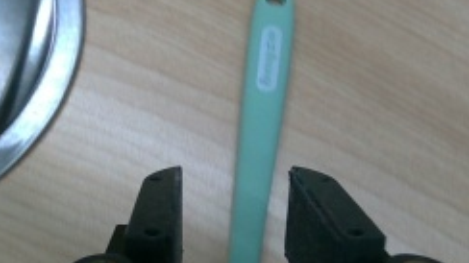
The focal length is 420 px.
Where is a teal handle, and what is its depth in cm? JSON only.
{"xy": [262, 100], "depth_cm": 14.4}
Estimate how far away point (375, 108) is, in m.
0.15
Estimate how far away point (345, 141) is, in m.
0.14
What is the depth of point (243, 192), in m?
0.14
